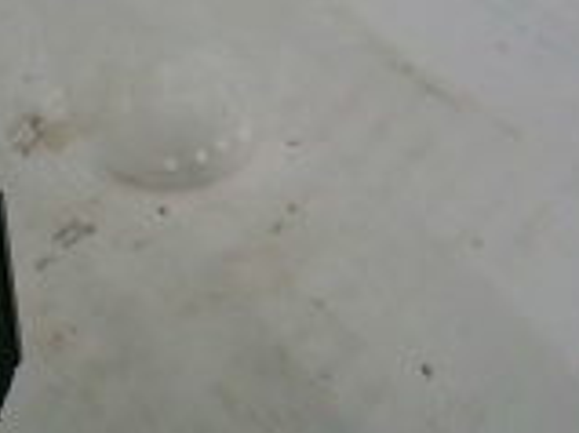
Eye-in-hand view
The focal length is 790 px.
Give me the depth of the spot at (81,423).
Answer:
155 millimetres.
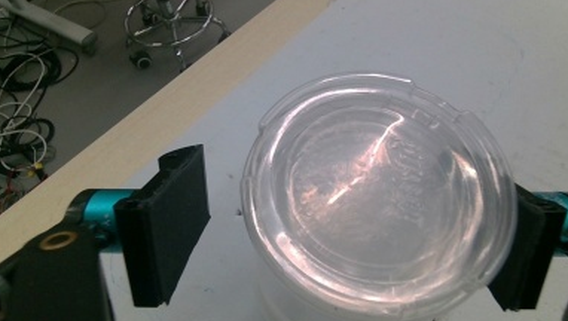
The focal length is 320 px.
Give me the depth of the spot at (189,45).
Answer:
1219 millimetres.
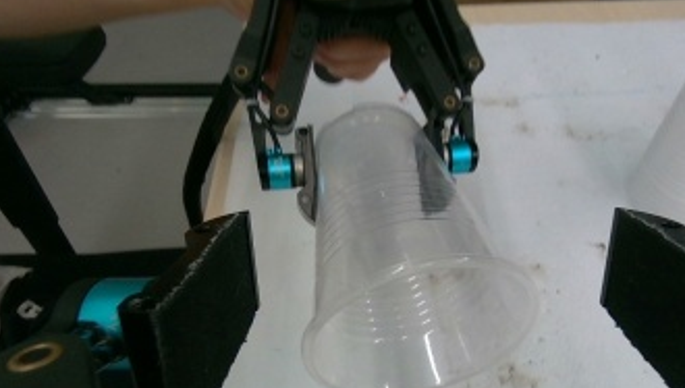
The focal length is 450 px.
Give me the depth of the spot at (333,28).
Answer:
205 millimetres.
